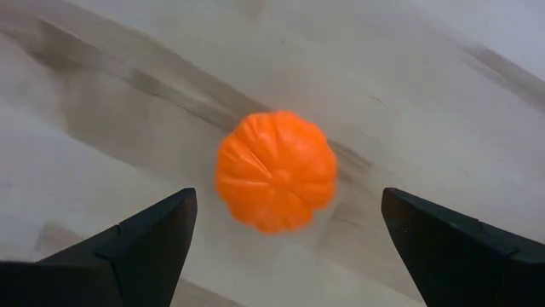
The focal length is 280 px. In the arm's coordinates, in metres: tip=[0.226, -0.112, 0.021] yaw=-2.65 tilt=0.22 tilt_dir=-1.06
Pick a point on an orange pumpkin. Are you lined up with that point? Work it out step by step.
Orange pumpkin: at (276, 170)
Going straight down, the gripper lands at: (298, 199)
Offset right in the image ≈ -0.009 m
Offset up in the image ≈ 0.013 m
Image right, in the arm's axes = (cos(yaw), sin(yaw)) = (cos(-2.65), sin(-2.65)) = (-0.882, -0.472)
Image up, in the arm's axes = (-sin(yaw), cos(yaw)) = (0.472, -0.882)
Move = offset right * image right + offset up * image up = -0.009 * (-0.882, -0.472) + 0.013 * (0.472, -0.882) = (0.014, -0.007) m
Target = tip + move = (0.226, -0.112) + (0.014, -0.007) = (0.240, -0.119) m
Length of the move = sqrt(0.014^2 + (-0.007)^2) = 0.016 m
Lined up (within 0.02 m)? 0.016 < 0.02, so yes
